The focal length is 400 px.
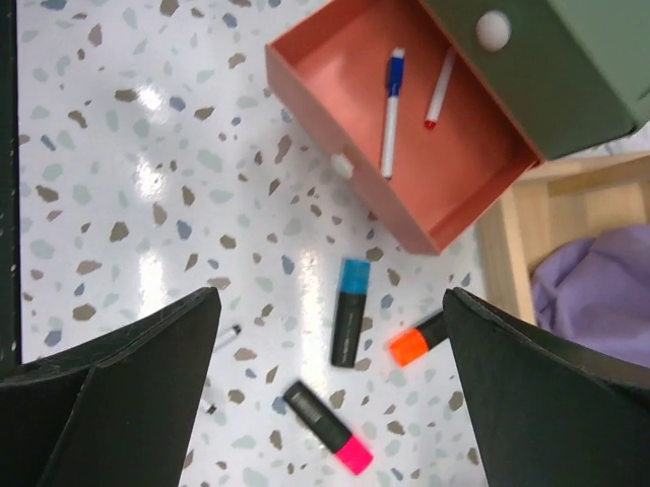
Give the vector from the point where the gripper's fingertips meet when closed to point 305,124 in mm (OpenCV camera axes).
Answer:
(-21, -116, 164)

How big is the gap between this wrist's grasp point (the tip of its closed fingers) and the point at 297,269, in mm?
245

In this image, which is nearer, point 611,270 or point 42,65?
point 42,65

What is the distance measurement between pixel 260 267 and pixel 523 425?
318 millimetres

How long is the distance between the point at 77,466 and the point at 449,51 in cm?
37.0

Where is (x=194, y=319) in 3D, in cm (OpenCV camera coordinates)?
(-4.3, 2.2, 12.4)

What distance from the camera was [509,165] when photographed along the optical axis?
33.9 cm

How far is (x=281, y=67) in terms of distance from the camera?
10.46 inches

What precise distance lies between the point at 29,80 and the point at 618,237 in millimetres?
583

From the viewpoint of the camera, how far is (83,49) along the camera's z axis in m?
0.364

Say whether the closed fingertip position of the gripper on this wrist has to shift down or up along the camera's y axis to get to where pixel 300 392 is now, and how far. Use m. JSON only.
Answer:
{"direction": "down", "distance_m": 0.116}

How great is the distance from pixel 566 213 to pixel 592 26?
0.282 metres

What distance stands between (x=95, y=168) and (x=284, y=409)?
285mm

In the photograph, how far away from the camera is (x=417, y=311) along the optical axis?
0.414 m

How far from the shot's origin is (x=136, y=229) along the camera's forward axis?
1.198ft

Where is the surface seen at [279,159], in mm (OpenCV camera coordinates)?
(-53, -89, 394)

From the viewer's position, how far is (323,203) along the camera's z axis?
401 millimetres

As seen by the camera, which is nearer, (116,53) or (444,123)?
(444,123)

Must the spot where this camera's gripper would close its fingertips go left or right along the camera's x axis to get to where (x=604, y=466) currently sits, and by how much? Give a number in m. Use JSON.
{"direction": "right", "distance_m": 0.046}

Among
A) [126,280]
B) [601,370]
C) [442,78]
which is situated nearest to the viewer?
[601,370]

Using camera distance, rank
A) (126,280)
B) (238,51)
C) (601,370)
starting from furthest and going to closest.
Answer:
1. (238,51)
2. (126,280)
3. (601,370)

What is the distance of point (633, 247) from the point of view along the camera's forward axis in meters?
0.386

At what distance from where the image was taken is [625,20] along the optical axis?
0.214 meters

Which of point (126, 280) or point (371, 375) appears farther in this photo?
point (371, 375)

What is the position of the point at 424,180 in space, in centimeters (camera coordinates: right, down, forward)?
(7.7, -5.9, 33.8)

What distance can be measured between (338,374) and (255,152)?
233 mm

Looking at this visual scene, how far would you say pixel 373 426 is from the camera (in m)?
0.399
